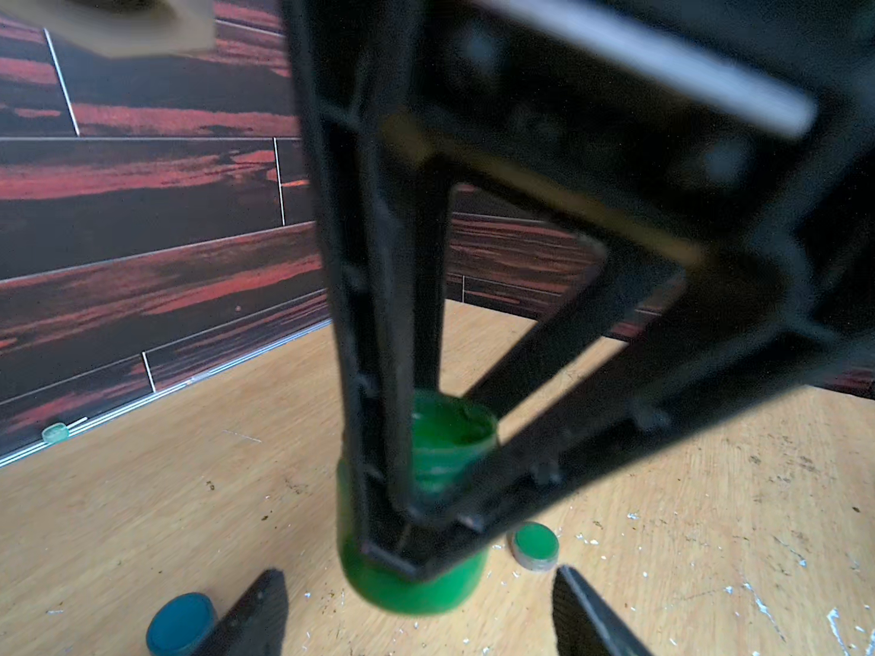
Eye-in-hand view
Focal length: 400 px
[request] Which way should I jog the tool to line it up with the blue lid at (181, 626), left or right?
Options: left | right
[reply] left
[request] gripper pushed 3 centimeters where it points... still short of the blue lid at (181, 626)?
Options: Yes | No
[reply] Yes
